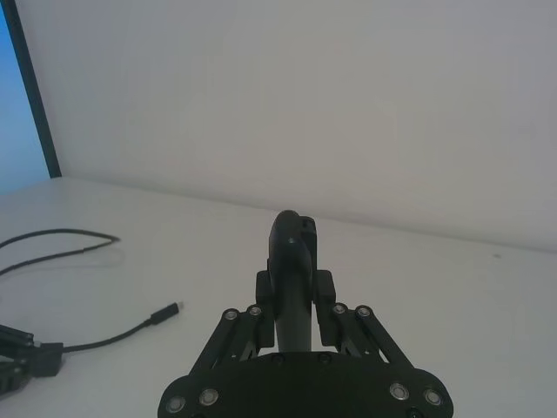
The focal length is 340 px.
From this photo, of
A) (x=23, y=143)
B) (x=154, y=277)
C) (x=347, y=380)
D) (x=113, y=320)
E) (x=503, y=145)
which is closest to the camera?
(x=347, y=380)

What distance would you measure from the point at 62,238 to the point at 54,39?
41.5 cm

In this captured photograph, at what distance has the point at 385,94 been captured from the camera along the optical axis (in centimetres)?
54.0

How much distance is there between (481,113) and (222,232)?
1.458 ft

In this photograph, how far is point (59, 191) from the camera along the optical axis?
68.3 cm

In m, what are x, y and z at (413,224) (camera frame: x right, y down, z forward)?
(0.244, 0.028, 0.622)

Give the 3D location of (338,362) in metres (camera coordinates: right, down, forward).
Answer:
(0.019, 0.050, 0.110)

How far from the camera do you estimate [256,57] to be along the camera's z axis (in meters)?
0.57

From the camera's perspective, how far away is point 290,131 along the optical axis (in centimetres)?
61.2

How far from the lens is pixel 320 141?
0.60m

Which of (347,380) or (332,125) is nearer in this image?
(347,380)

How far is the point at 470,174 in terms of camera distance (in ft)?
1.83

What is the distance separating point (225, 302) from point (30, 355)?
195mm

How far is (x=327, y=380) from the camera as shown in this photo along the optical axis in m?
0.10

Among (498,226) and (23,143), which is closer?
(498,226)

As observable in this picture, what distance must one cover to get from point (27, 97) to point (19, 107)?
2.6 cm

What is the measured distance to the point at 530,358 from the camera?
0.36 m

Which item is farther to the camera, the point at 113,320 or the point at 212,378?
the point at 113,320

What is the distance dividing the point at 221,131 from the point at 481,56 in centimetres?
43.8

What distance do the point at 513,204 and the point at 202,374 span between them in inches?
24.18

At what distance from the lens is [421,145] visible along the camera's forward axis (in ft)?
1.84

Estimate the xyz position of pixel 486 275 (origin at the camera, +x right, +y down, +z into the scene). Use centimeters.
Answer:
(29.8, 9.6, 49.0)

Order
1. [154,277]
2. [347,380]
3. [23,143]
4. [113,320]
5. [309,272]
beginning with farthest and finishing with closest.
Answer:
1. [23,143]
2. [154,277]
3. [113,320]
4. [309,272]
5. [347,380]
